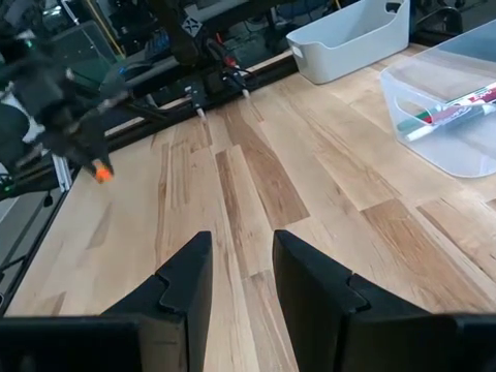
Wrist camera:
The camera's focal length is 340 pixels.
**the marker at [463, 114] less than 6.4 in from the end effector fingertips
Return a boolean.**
False

